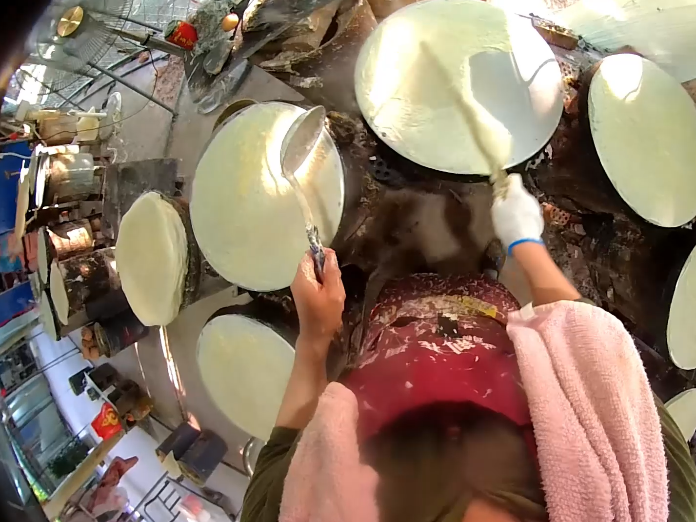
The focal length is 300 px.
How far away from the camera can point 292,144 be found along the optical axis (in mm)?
374

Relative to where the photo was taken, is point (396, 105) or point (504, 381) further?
point (396, 105)

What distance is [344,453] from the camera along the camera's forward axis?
172 mm

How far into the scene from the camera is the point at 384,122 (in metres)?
0.497

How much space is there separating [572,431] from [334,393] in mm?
188

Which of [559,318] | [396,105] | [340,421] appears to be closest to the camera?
[340,421]

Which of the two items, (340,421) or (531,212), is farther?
(531,212)

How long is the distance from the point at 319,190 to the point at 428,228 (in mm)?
834

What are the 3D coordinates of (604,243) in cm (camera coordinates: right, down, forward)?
(84.6, -8.3, 73.7)

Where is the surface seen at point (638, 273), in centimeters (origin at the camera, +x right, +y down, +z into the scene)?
(78.2, 1.5, 53.1)

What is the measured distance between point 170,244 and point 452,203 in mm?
1076

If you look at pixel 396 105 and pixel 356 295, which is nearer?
pixel 396 105

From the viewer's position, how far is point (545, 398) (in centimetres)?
17.0

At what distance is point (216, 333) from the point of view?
706 mm

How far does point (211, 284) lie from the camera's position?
0.903 m

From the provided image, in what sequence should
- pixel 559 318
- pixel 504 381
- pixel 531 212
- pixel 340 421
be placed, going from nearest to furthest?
pixel 340 421 → pixel 504 381 → pixel 559 318 → pixel 531 212

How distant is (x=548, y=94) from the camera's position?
397 mm

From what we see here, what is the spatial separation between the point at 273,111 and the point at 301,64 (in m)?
0.227

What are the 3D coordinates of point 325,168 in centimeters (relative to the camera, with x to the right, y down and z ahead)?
(-4.6, -17.0, 53.6)

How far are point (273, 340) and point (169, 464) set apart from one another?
7.505 feet

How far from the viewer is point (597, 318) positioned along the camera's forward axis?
8.73 inches

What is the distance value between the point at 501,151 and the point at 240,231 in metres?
0.528

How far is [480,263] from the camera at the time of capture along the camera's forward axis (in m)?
1.248
